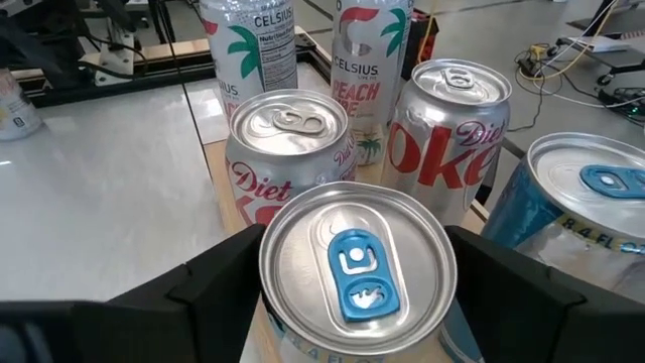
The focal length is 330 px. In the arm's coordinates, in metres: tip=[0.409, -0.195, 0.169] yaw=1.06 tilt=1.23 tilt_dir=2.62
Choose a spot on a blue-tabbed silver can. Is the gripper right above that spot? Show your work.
Blue-tabbed silver can: at (352, 264)
Where the gripper would land: (359, 238)
Error right in the image: about -0.004 m
Error up in the image: about -0.019 m
Image right, in the arm's axes = (cos(yaw), sin(yaw)) = (cos(1.06), sin(1.06)) = (0.489, 0.872)
Image up, in the arm's axes = (-sin(yaw), cos(yaw)) = (-0.872, 0.489)
Move = error right * image right + error up * image up = -0.004 * (0.489, 0.872) + (-0.019) * (-0.872, 0.489) = (0.015, -0.013) m
New position = tip + move = (0.409, -0.195) + (0.015, -0.013) = (0.424, -0.208) m
Length of the move = sqrt(0.015^2 + (-0.013)^2) = 0.01985 m
Lined up (within 0.02 m)? 0.01985 < 0.02, so yes
